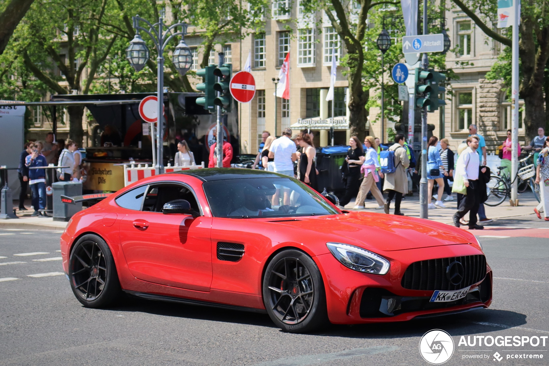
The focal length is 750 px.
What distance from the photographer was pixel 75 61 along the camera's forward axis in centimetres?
6700

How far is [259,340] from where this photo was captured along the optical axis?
5719mm

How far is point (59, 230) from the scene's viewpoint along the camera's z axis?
16906 mm

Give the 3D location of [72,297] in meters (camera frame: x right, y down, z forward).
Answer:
(-2.18, 1.23, 8.08)

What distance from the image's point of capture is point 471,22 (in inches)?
1854

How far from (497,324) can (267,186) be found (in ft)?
7.72

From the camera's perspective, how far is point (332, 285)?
5621 mm

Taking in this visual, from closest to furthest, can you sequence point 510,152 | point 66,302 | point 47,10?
point 66,302, point 510,152, point 47,10

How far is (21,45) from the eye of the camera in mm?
36000

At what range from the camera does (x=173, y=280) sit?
6719 millimetres

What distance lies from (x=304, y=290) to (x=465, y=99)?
44.5 m

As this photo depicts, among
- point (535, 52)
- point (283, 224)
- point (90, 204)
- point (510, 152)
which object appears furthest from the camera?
point (535, 52)

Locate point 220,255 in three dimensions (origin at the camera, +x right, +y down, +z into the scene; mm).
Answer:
(-460, 619, 6367)

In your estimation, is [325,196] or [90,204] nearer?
[325,196]

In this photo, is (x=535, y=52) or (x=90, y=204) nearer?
(x=90, y=204)

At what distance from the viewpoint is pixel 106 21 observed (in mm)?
35250

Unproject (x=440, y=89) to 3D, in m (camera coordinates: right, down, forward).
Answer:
(3.31, -1.86, 14.94)

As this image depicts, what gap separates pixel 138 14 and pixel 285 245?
101ft

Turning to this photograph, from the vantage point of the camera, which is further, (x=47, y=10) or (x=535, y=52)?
(x=47, y=10)

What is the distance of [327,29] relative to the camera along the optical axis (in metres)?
53.8

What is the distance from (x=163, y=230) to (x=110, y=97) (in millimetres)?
15371

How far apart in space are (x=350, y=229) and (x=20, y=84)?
2549 inches

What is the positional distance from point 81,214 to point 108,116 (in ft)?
52.6
